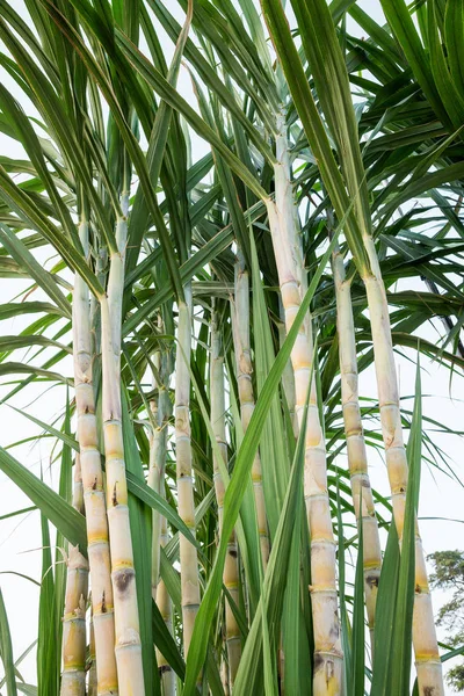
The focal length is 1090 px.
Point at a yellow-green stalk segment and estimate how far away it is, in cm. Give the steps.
Pixel: (313, 435)
Endpoints: (281, 120), (336, 695)
Apparent size = √((336 − 281)² + (695 − 120)²) = 578 px
Actual size ≈ 83.5 cm
Depth = focal length × actual size / apparent size = 1090 × 83.5 / 578 = 157.5 cm
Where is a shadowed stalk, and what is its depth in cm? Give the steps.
Pixel: (401, 476)
Endpoints: (367, 236), (436, 695)
Apparent size = √((436 − 367)² + (695 − 236)²) = 464 px
Actual size ≈ 69.2 cm
Depth = focal length × actual size / apparent size = 1090 × 69.2 / 464 = 162.6 cm
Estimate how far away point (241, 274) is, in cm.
214.4
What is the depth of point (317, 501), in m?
1.567
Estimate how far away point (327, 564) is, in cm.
153.6
